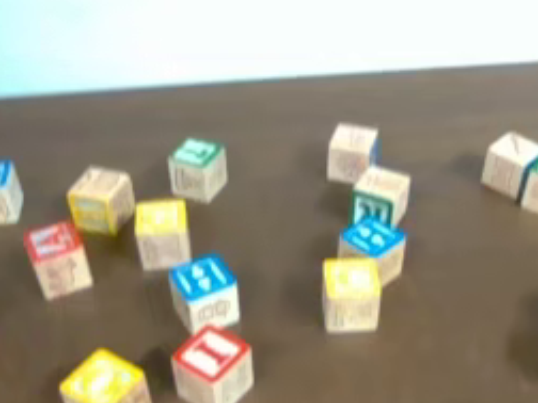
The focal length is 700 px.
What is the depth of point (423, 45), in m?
0.64
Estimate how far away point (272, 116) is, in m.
0.57
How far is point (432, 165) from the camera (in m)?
0.52
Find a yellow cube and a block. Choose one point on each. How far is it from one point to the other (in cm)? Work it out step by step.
Yellow cube: pixel (103, 190), depth ≈ 44.3 cm
Block: pixel (212, 361), depth ≈ 34.8 cm
Difference in the image plane ≈ 13.1 cm
Depth difference = 44.3 - 34.8 = 9.5 cm
Distance = √(difference in the image plane² + depth difference²) = √(13.1² + 9.5²) = 16.2 cm
